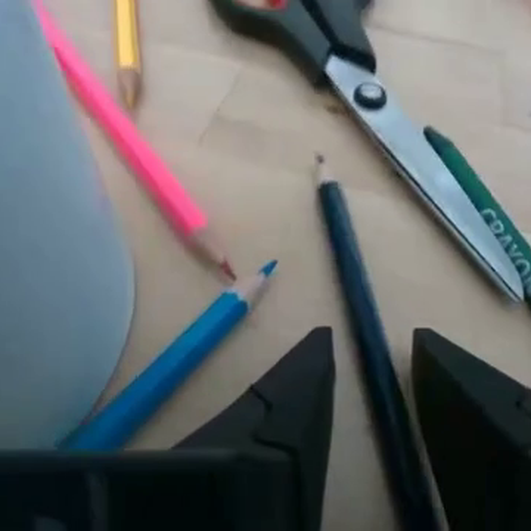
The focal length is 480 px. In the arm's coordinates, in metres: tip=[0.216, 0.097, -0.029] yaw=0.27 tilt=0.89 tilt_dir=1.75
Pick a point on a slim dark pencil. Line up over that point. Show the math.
Slim dark pencil: at (356, 288)
Spot straight below the gripper: (373, 355)
Error right in the image ≈ -0.004 m
Error up in the image ≈ 0.017 m
Image right, in the arm's axes = (cos(yaw), sin(yaw)) = (cos(0.27), sin(0.27)) = (0.964, 0.267)
Image up, in the arm's axes = (-sin(yaw), cos(yaw)) = (-0.267, 0.964)
Move = error right × image right + error up × image up = -0.004 × (0.964, 0.267) + 0.017 × (-0.267, 0.964) = (-0.008, 0.015) m
New position = tip + move = (0.216, 0.097) + (-0.008, 0.015) = (0.208, 0.112) m
Length of the move = √((-0.008)² + 0.015²) = 0.017 m
Already lined up (within 0.02 m)? 0.017 < 0.02, so yes
